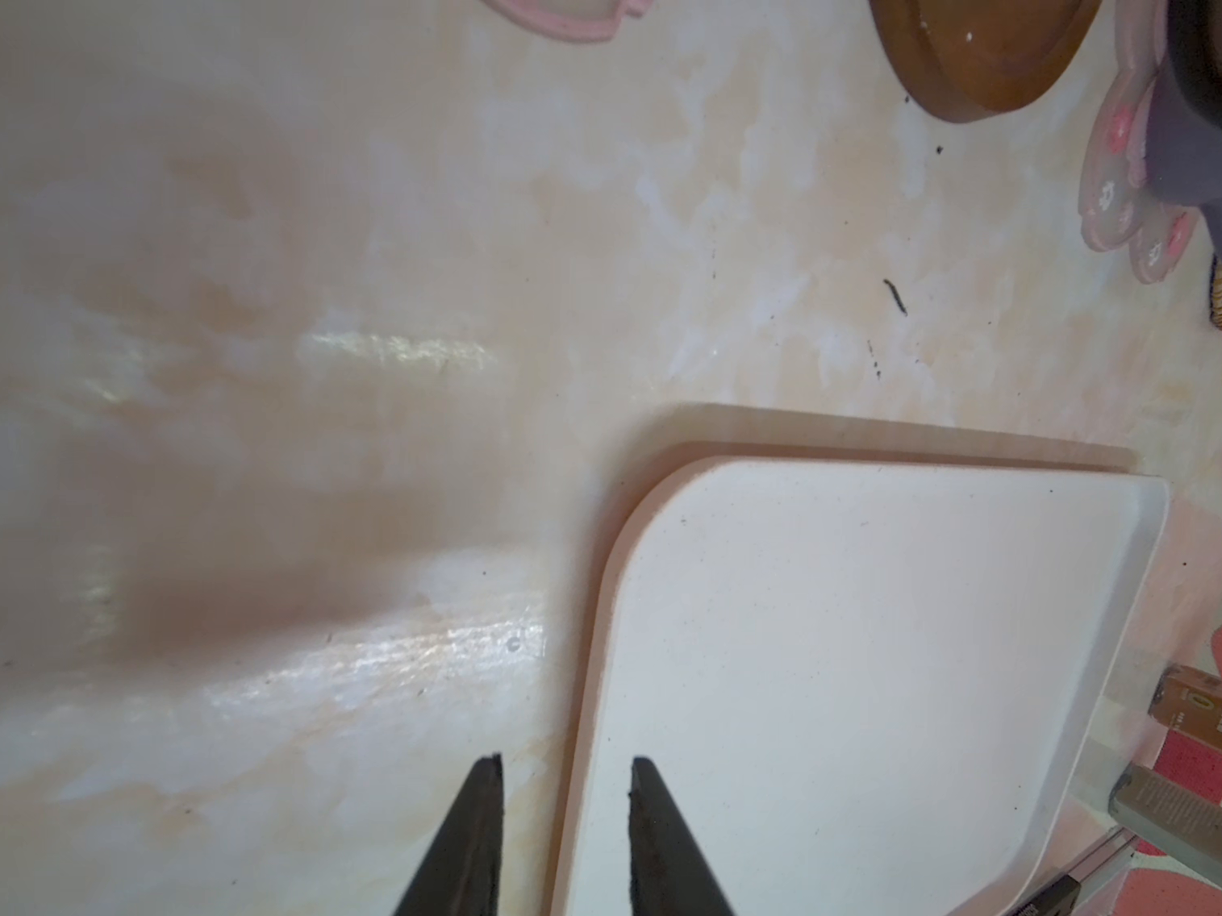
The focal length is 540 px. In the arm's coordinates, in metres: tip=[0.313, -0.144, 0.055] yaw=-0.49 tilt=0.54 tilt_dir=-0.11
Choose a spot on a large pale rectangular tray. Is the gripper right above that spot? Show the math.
Large pale rectangular tray: at (890, 713)
Spot straight below the gripper: (483, 655)
Gap right in the picture ≈ 0.178 m
Gap up in the picture ≈ -0.082 m
Picture right, in the arm's axes = (cos(yaw), sin(yaw)) = (cos(-0.49), sin(-0.49)) = (0.882, -0.471)
Picture up, in the arm's axes = (-sin(yaw), cos(yaw)) = (0.471, 0.882)
Move = gap right × picture right + gap up × picture up = 0.178 × (0.882, -0.471) + (-0.082) × (0.471, 0.882) = (0.118, -0.156) m
New position = tip + move = (0.313, -0.144) + (0.118, -0.156) = (0.431, -0.300) m
Distance to move = √(0.118² + (-0.156)²) = 0.196 m
Lined up (within 0.02 m)? 0.196 ≥ 0.02, so no
